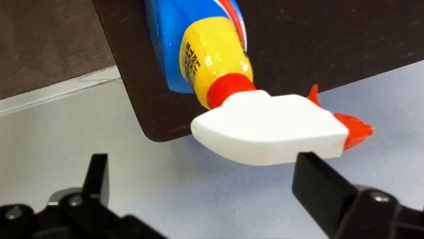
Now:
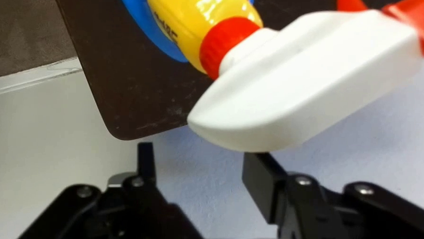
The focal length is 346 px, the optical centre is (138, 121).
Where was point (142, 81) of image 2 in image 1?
hidden
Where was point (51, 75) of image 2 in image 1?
[82, 87]
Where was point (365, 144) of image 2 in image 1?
[386, 142]
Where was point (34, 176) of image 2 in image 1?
[71, 180]
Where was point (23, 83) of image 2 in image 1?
[56, 95]
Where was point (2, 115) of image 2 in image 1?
[38, 125]
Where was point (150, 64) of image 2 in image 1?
hidden
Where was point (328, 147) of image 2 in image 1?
hidden
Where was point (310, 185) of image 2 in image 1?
on the gripper
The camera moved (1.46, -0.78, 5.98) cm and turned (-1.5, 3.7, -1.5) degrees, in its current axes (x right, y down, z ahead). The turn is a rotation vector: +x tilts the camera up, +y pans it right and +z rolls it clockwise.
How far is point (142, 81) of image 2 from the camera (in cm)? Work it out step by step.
Match in image 1: hidden, so can't triangulate
Estimated depth ≈ 41.5 cm
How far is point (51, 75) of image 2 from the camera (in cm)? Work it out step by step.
Match in image 1: (82, 87)
Lens distortion: small
With the camera's turn undone = (82, 87) rotated by (1.5, -3.7, 1.5) degrees = (60, 76)
Parallax in x = 60 - 51 = 9 px, too small to triangulate
Estimated depth ≈ 116.8 cm
